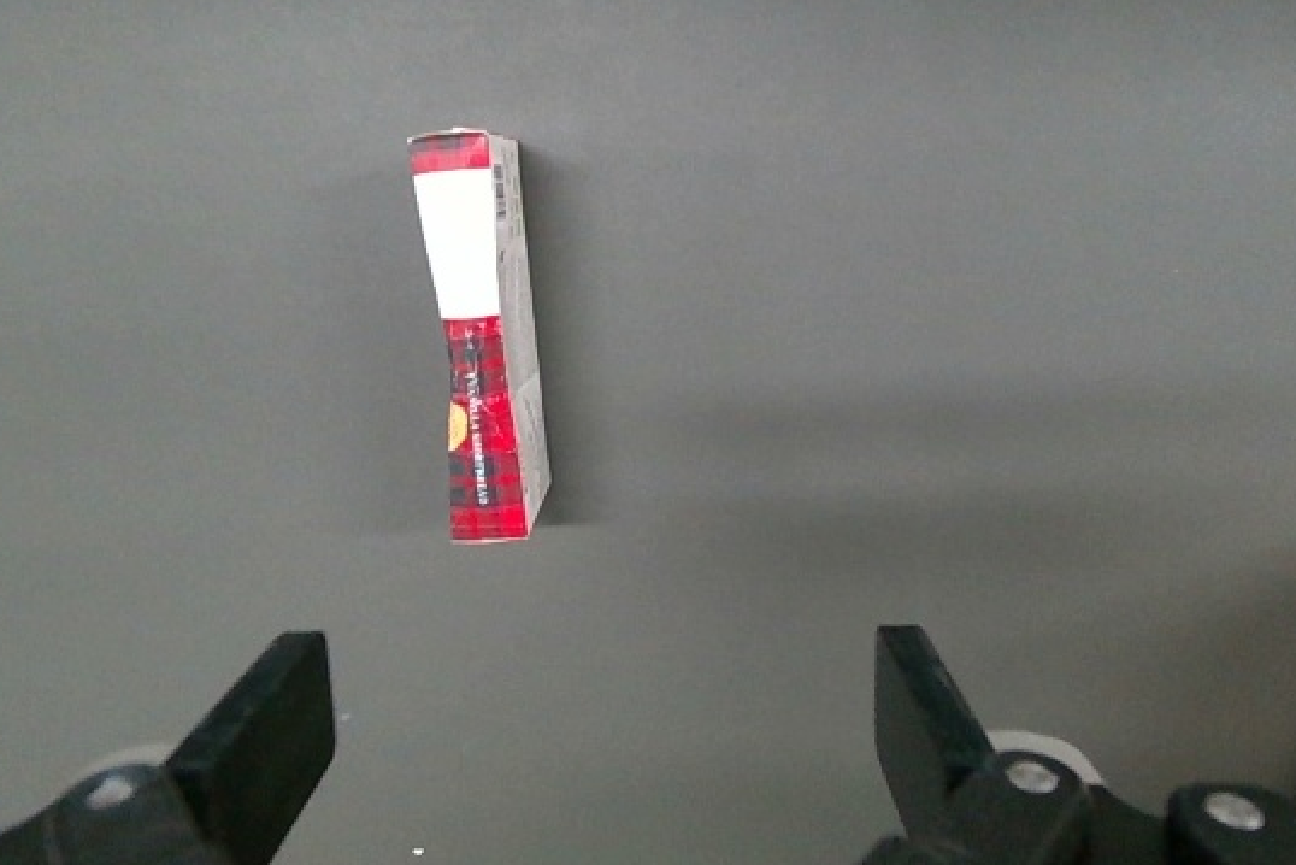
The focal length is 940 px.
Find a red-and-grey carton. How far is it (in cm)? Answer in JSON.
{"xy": [482, 338], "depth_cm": 47.3}
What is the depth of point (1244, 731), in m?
0.591
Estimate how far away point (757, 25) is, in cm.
50.6
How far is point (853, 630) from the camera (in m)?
0.590
